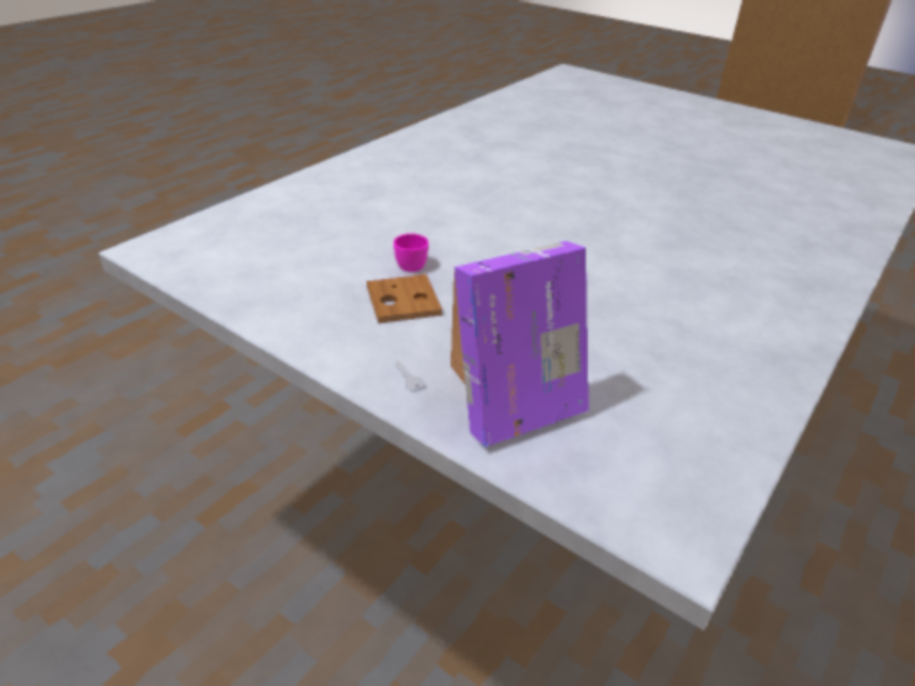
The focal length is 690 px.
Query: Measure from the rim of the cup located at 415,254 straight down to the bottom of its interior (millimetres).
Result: 28
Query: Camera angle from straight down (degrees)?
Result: 53
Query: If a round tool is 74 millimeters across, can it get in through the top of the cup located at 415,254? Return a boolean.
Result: False
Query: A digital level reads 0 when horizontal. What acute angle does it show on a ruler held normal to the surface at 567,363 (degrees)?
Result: 16
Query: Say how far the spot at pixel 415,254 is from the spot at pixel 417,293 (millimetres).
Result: 63
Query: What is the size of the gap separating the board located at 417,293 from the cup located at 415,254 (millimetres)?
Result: 19
